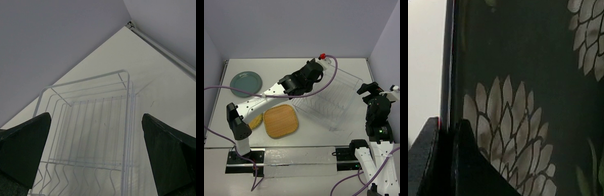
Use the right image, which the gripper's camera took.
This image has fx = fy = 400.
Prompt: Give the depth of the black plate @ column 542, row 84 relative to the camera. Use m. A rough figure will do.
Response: 0.19m.

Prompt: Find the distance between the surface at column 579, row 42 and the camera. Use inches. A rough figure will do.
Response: 8in.

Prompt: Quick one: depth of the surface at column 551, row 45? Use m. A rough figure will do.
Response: 0.19m.

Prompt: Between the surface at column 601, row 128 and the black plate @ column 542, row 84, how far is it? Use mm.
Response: 54mm.

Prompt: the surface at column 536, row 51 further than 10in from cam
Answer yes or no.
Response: No.

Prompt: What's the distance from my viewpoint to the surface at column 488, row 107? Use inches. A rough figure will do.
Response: 6in.

